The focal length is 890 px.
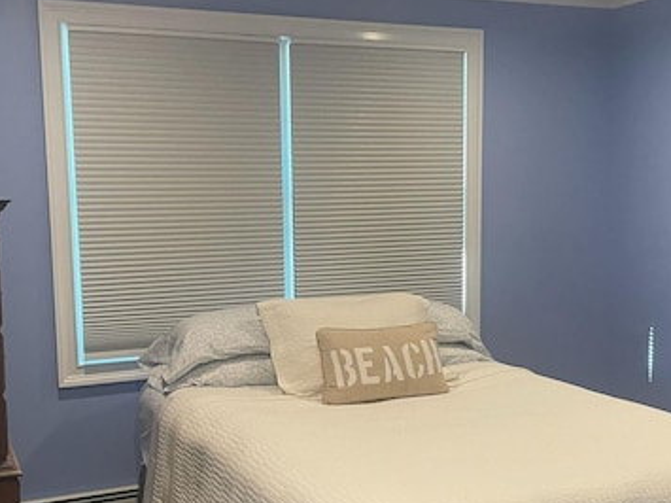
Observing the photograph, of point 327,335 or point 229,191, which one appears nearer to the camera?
point 327,335

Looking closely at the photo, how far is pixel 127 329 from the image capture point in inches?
143

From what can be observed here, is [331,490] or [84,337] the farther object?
[84,337]

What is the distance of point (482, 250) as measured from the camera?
4345 mm

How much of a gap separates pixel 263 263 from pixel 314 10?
1124mm

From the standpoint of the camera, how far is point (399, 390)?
3.07 metres

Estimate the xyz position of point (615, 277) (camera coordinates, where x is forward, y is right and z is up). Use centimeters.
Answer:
(461, 145, -14)

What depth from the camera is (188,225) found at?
371 centimetres

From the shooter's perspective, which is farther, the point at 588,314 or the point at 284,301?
the point at 588,314

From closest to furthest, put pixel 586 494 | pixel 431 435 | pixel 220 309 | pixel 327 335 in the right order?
pixel 586 494 → pixel 431 435 → pixel 327 335 → pixel 220 309

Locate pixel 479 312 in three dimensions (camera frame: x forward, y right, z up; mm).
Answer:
(4331, 701, -302)

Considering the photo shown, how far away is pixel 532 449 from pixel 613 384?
2.42 metres

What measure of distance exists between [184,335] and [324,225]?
0.94 m

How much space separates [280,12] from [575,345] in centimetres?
224

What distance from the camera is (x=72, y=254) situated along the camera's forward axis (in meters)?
3.52

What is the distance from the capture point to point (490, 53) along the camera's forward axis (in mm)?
4298

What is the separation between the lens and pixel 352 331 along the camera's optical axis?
10.4 feet

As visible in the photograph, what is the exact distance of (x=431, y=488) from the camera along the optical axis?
2088mm

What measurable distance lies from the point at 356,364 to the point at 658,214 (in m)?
2.03

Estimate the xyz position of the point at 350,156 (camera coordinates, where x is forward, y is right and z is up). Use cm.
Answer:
(402, 7, 43)

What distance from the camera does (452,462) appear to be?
2298mm

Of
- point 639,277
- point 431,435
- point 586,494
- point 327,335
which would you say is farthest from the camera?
point 639,277

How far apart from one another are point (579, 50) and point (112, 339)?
269 cm
